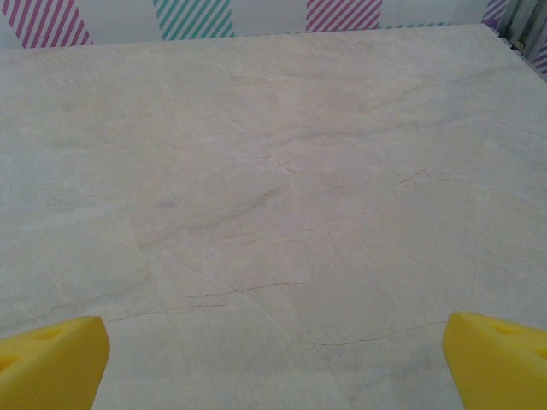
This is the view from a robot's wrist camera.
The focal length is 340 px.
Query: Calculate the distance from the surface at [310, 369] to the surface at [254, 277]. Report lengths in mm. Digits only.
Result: 55
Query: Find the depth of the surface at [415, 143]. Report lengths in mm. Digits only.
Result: 252
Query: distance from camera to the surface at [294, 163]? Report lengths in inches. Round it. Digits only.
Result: 10
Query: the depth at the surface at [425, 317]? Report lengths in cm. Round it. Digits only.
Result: 17
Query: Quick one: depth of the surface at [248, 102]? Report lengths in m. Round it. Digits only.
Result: 0.30
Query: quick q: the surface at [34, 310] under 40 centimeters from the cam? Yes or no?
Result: yes
